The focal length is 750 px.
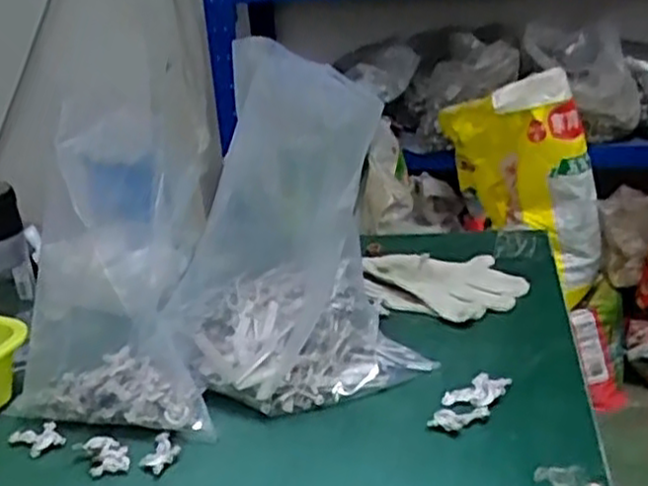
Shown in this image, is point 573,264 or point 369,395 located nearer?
point 369,395

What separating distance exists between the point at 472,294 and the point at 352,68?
163.7 centimetres

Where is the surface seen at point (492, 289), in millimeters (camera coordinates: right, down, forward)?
(183, 51, 819)

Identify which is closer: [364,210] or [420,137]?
[364,210]

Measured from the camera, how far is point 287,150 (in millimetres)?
636

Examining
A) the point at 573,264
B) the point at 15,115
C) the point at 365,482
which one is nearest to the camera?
the point at 365,482

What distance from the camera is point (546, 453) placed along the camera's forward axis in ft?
1.90

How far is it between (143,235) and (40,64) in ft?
4.47

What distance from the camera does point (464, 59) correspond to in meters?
2.29

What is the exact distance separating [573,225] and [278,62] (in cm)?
135.2

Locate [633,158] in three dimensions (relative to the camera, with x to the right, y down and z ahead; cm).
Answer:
(80.6, -22.0, 195.4)

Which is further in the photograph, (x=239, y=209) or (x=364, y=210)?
(x=364, y=210)

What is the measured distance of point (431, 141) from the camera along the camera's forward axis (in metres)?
2.17

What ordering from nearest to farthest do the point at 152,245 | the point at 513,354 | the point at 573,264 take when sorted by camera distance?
the point at 513,354, the point at 152,245, the point at 573,264

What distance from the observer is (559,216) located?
6.041 ft

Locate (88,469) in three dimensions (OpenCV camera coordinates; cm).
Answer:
(-19.1, 18.3, 61.2)

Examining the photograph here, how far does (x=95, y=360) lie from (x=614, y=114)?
1.70 metres

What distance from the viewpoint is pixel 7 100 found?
2260 millimetres

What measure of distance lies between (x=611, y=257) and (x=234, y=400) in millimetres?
1536

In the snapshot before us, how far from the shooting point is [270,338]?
692mm

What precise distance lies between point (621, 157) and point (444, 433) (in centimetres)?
155.3

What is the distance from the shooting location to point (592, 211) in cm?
181.1

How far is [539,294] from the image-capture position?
0.81 m
